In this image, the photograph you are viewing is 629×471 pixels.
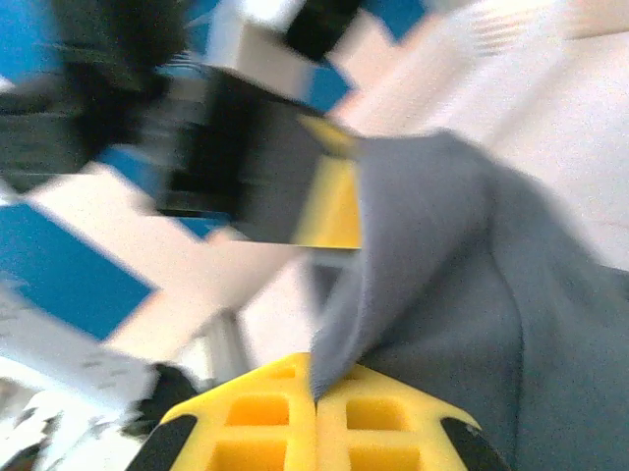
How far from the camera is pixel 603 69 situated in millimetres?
494

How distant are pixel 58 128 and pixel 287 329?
0.45 meters

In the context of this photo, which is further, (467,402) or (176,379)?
(176,379)

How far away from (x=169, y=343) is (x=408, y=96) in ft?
2.19

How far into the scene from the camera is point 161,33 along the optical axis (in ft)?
0.63

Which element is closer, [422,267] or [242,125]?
[422,267]

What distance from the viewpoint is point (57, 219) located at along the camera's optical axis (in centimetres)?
63.2

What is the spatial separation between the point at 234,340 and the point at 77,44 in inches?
22.11

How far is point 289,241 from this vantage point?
146 mm

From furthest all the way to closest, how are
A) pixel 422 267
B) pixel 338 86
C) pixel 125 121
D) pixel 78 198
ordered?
pixel 338 86 > pixel 78 198 > pixel 125 121 > pixel 422 267

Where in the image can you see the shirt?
(432, 265)

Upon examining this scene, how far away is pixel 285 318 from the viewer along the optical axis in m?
0.61

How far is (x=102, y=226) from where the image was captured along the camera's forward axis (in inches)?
25.84

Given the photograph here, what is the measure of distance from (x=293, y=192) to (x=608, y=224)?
35.3 cm

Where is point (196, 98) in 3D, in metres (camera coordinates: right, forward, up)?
(-0.044, 0.144, 0.051)

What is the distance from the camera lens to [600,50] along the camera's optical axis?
20.59 inches

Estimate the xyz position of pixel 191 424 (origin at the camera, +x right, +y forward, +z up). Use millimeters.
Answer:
(-19, 62, -30)

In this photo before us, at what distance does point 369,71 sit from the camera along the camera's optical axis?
721 millimetres
